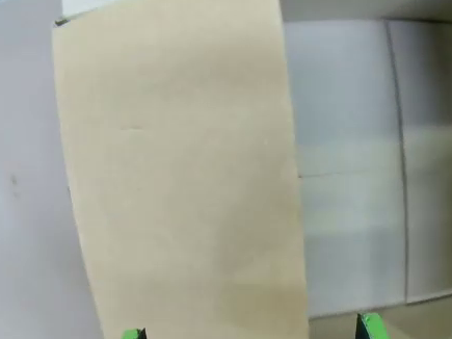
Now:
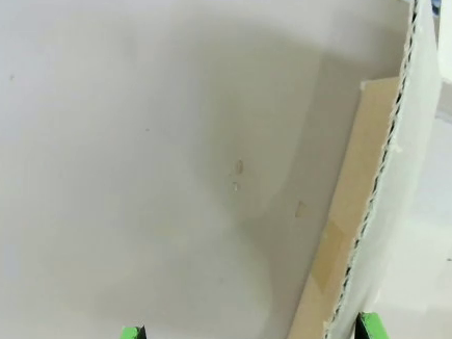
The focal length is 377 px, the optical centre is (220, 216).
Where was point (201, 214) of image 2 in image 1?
[7, 225]
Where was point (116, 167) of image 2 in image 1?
out of view
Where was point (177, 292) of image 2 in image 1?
[22, 293]
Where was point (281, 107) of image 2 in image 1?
[21, 119]
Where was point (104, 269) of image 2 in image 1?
out of view
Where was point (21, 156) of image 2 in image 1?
out of view
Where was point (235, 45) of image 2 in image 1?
out of view
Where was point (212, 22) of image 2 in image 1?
out of view
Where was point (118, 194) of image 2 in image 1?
out of view
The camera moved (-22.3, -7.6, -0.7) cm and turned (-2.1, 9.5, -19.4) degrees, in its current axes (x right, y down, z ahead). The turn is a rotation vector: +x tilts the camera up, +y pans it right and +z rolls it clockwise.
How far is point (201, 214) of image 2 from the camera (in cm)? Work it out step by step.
In image 1: (7, 225)
Lens distortion: too large to triangulate
Estimated depth: about 28.5 cm
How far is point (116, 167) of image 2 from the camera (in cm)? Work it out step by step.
In image 1: out of view, so can't triangulate
Estimated depth: about 27.2 cm
